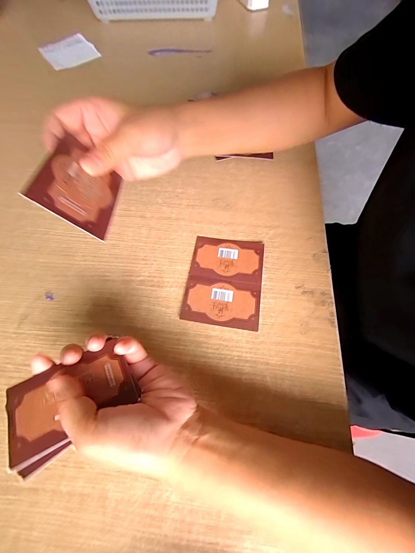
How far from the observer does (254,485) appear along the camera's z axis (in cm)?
15.1

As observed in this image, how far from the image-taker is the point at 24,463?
0.153m

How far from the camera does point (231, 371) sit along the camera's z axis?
0.233 meters

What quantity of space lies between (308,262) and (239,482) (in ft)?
0.729

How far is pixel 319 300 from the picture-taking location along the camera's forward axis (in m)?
0.264

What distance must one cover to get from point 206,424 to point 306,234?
0.791 ft

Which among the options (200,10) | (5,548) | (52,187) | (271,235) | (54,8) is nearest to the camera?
(52,187)

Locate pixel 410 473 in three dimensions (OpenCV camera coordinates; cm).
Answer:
(35.5, 34.4, 41.7)

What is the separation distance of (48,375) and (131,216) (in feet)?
0.674

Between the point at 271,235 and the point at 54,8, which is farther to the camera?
the point at 54,8

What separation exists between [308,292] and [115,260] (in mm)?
228

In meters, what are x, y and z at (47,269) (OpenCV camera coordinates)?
(-0.189, -0.009, 0.283)

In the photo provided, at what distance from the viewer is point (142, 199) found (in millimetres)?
329

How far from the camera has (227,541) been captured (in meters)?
0.181

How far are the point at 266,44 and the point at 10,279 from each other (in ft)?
2.829

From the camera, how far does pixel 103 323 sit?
0.254 m

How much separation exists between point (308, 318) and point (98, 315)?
0.739ft

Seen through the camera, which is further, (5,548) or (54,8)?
(54,8)

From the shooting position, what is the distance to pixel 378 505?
0.506ft

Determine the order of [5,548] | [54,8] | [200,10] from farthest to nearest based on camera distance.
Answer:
1. [54,8]
2. [200,10]
3. [5,548]

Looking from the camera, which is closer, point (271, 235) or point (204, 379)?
point (204, 379)

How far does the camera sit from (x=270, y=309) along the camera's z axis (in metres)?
0.260

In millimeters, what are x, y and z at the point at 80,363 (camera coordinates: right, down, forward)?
(-99, 68, 186)
